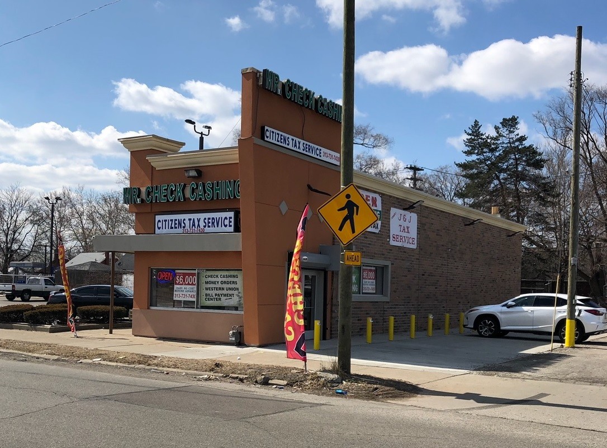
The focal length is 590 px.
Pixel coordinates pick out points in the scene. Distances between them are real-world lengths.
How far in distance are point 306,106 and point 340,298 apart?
7.44 m

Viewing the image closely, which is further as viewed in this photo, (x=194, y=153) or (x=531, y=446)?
(x=194, y=153)

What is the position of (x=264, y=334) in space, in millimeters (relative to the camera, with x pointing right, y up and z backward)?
(-977, -2777, -14875)

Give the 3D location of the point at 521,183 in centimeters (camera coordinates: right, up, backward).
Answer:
(1898, 353, -5156)

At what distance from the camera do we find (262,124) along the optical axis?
592 inches

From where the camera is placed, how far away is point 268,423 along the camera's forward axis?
7.21 m

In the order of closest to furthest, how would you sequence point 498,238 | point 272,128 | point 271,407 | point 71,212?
point 271,407, point 272,128, point 498,238, point 71,212

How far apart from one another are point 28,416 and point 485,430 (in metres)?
5.56

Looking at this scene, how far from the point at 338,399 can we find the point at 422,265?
13.1m

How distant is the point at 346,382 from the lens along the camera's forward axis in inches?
405

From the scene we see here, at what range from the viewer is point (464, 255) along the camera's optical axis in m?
24.8

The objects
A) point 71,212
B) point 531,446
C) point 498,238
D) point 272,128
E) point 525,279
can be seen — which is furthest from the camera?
point 71,212

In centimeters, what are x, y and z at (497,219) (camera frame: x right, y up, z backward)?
(909, 20, -2769)

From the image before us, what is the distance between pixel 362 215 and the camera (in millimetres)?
10531

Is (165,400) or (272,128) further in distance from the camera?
(272,128)

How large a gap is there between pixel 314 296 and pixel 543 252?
120 ft

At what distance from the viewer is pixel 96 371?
11508mm

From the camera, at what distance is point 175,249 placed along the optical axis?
16109mm

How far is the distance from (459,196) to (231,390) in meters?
48.0

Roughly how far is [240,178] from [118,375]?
5.81m

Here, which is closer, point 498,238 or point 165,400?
point 165,400

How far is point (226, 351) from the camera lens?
1429cm

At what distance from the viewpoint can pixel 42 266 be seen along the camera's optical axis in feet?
208
